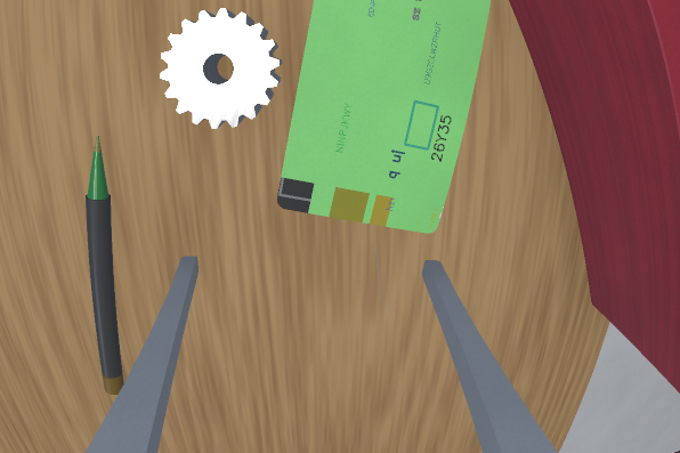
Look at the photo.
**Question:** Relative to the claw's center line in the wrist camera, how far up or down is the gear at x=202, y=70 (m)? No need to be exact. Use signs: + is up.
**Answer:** 0.05

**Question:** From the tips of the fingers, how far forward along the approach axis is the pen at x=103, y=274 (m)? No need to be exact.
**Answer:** 0.01

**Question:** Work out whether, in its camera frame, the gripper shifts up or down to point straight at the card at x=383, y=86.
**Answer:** up

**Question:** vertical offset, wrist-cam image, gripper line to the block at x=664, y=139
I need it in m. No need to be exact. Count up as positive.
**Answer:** 0.05

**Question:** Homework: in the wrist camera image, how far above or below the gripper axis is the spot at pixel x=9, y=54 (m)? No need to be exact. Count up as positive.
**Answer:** 0.06

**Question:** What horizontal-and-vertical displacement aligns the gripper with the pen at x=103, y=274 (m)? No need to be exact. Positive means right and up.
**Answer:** [-0.07, -0.01]

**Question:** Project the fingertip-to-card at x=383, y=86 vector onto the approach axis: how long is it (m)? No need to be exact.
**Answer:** 0.03

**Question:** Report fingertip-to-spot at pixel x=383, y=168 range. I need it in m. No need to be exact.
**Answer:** 0.04

